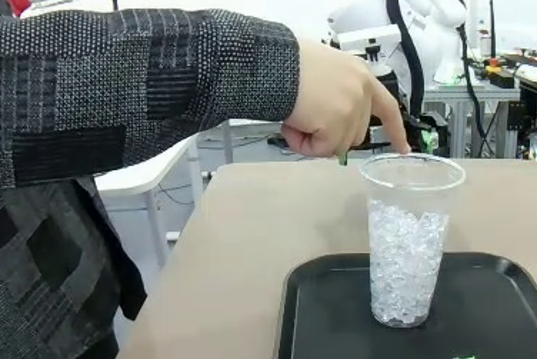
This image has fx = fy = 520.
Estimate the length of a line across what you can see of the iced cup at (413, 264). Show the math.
Real size: about 15.6 cm
Opposite edges: (413, 155), (413, 325)
Apparent size = 325 - 155 = 170 px
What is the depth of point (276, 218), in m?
0.709
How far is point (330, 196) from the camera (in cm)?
76.6
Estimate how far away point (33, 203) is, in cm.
42.6
